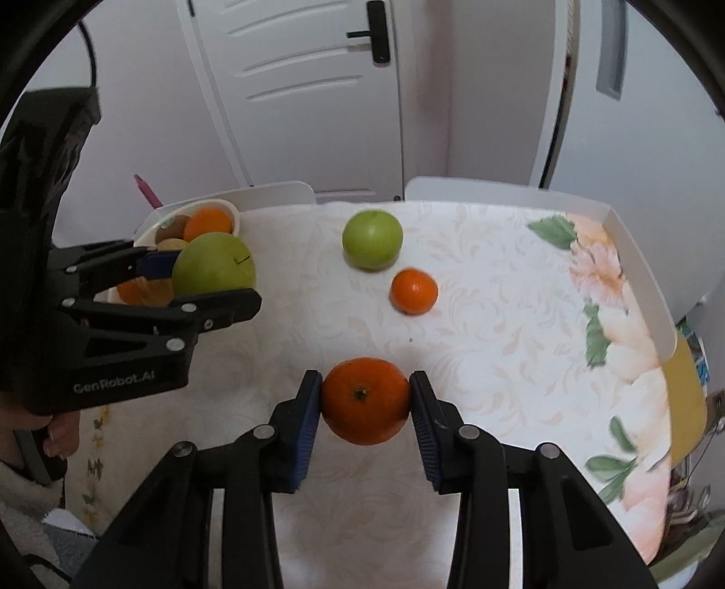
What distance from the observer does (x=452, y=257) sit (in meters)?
0.245

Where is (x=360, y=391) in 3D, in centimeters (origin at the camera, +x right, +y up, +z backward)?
(-0.1, -3.1, -10.2)

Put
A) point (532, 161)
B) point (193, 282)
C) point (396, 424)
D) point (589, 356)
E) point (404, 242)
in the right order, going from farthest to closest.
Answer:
point (532, 161) → point (404, 242) → point (589, 356) → point (193, 282) → point (396, 424)

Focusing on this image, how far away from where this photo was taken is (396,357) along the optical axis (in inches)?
7.76

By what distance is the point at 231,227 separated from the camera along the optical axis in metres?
0.259

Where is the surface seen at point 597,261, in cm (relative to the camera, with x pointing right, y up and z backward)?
(25.9, 5.2, -22.3)

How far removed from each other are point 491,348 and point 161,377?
7.97 inches

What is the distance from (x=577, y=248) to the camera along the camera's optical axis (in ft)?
0.777

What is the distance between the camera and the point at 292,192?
29.3cm

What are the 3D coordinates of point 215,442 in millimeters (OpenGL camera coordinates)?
(-111, -101, -170)

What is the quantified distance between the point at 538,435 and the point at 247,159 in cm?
138.9

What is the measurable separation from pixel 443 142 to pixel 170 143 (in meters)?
1.062

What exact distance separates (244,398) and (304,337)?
0.222 ft

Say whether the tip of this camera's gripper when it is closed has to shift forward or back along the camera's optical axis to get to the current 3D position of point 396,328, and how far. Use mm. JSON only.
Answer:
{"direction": "forward", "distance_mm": 81}

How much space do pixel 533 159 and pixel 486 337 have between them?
270 mm

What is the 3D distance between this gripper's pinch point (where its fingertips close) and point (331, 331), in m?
0.091

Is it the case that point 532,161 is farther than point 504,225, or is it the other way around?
point 532,161

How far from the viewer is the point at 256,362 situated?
206 millimetres

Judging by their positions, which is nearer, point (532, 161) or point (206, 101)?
point (532, 161)

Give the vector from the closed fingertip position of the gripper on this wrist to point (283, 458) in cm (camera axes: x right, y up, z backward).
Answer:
(-2.4, -0.7, 6.0)

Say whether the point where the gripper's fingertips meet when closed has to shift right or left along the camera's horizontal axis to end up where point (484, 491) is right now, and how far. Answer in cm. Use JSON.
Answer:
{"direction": "right", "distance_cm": 2.7}

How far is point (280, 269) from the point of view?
10.17 inches

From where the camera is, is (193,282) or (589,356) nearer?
(193,282)

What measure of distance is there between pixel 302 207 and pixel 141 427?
0.292 metres

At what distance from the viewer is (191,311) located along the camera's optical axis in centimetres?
10.1

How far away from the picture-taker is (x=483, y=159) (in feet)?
1.702

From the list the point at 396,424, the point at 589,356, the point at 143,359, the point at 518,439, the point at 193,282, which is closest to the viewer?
the point at 143,359
